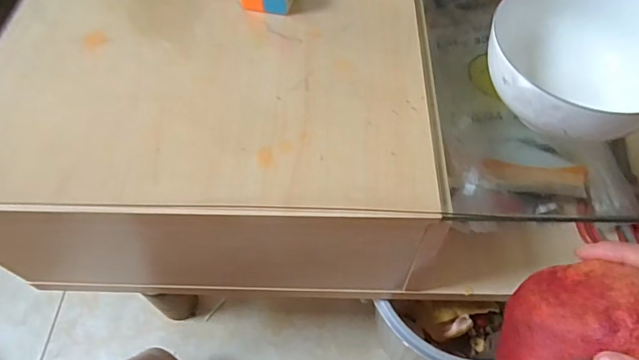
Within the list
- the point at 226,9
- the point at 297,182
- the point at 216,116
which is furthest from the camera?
the point at 226,9

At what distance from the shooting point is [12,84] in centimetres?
42.4

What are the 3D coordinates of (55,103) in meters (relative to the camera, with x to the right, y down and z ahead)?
(-0.241, -0.070, 0.419)

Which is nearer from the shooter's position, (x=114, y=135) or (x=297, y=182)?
(x=297, y=182)

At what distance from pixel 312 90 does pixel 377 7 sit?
12.8 cm

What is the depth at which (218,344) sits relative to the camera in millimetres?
792

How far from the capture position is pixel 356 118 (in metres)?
0.394

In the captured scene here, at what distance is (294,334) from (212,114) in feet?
1.643

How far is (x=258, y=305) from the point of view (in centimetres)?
82.0

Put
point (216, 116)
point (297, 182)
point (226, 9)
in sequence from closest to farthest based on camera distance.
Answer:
point (297, 182) < point (216, 116) < point (226, 9)

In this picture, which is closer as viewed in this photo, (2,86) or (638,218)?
(2,86)

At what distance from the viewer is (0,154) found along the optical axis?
38.8 centimetres

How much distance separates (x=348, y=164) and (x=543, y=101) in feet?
0.486

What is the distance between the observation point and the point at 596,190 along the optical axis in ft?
1.691

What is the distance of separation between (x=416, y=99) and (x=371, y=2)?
0.442ft

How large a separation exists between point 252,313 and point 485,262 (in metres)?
0.442

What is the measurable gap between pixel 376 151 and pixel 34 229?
0.521m

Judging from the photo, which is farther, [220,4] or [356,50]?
[220,4]

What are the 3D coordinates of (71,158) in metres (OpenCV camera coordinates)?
(-0.211, -0.019, 0.394)

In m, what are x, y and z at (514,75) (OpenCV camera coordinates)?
(0.138, -0.074, 0.323)

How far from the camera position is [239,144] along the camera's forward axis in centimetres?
38.6

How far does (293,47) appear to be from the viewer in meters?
0.441

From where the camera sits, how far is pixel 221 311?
0.818 metres
